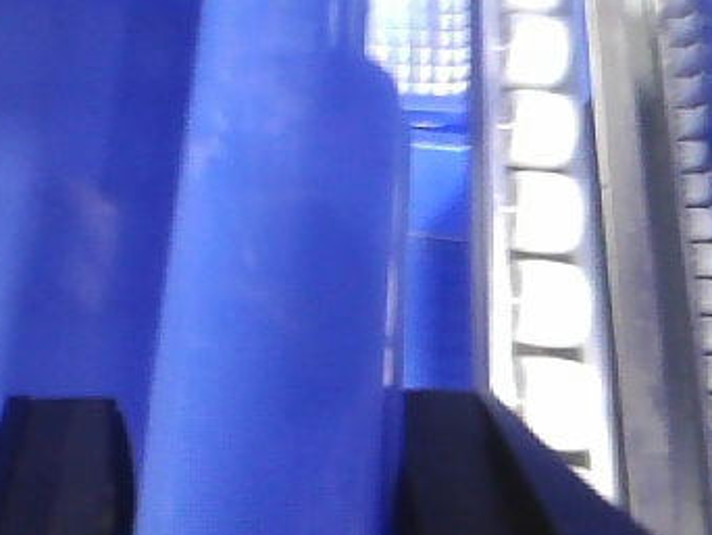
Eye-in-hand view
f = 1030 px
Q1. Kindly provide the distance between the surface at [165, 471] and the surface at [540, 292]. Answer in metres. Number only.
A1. 0.301

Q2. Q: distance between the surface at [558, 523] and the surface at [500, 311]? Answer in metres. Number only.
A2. 0.290

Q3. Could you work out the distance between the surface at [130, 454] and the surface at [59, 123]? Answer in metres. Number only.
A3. 0.204

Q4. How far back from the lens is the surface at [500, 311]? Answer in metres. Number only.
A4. 0.380

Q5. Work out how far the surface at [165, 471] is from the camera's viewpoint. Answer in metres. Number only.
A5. 0.099

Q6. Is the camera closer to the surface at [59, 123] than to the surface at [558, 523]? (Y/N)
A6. N

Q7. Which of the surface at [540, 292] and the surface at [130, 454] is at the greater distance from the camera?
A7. surface at [540, 292]

